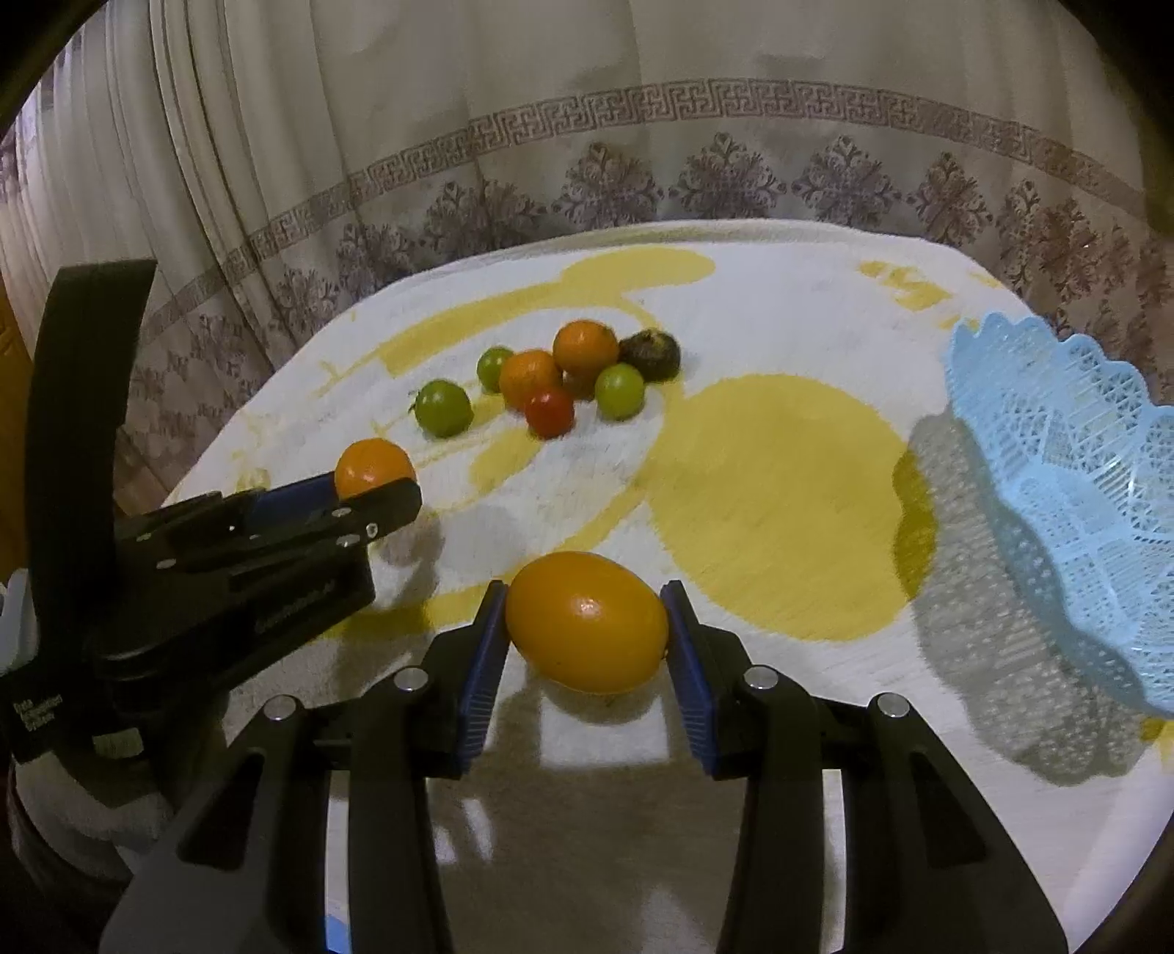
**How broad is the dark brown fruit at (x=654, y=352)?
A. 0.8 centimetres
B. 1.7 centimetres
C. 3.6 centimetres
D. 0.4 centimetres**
C. 3.6 centimetres

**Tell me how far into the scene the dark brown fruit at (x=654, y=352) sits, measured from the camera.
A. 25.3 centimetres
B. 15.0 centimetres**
A. 25.3 centimetres

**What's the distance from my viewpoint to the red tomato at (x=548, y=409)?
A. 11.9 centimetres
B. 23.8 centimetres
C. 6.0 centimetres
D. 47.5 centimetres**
B. 23.8 centimetres

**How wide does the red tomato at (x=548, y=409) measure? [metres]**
0.027 metres

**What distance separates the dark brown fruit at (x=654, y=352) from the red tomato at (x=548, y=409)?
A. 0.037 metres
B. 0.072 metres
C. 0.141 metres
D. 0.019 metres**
B. 0.072 metres

